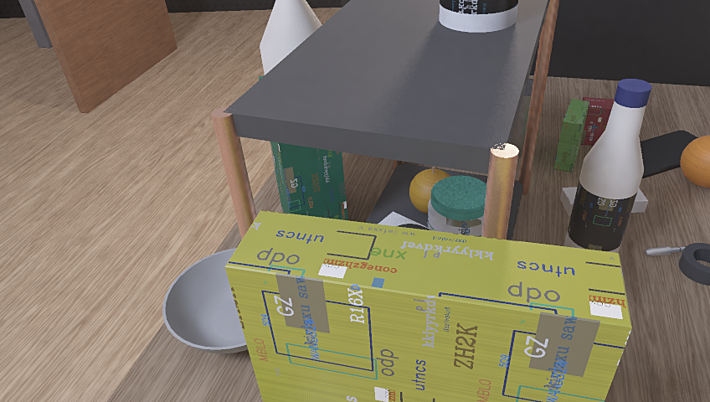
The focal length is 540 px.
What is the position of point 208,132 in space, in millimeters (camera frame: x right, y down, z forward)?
(-616, -286, 2283)

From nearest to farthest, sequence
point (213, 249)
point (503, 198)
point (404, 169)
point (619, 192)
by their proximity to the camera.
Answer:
point (503, 198), point (619, 192), point (404, 169), point (213, 249)

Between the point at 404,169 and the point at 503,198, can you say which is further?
the point at 404,169

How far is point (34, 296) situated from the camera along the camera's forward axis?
157.0cm

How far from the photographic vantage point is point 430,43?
1.445 ft

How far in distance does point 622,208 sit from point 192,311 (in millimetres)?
486

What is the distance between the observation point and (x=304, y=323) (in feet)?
1.021

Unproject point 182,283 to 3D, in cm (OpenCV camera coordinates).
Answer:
(-19.8, 9.4, 62.3)

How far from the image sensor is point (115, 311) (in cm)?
150.4

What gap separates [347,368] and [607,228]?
397 millimetres

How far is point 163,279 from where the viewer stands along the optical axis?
1.596 meters

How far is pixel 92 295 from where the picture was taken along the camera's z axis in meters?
1.562

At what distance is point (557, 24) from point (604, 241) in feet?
1.836

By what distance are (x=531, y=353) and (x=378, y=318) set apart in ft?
0.263

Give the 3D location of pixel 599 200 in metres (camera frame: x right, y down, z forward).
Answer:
(0.262, 0.000, 0.581)

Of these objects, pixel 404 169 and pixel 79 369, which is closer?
pixel 404 169

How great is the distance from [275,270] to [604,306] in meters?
0.166

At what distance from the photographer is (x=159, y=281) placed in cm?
158.9

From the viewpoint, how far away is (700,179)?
743 millimetres

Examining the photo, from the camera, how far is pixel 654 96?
3.231ft

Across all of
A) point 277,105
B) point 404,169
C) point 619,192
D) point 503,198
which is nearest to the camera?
point 503,198

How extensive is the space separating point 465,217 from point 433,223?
40mm

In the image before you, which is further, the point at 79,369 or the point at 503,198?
the point at 79,369
